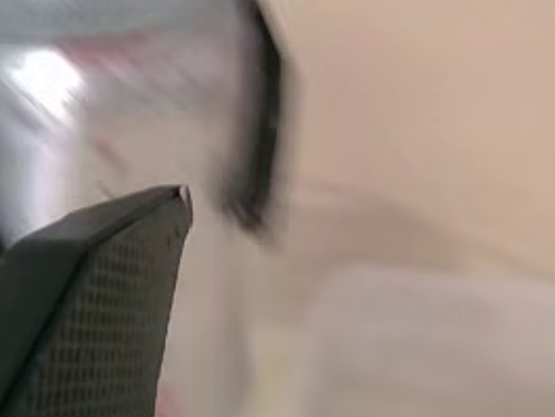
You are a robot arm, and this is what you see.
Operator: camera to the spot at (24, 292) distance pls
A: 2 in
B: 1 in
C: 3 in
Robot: C
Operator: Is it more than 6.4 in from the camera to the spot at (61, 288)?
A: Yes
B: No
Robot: B
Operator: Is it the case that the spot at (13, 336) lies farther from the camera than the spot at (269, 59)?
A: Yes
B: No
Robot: B
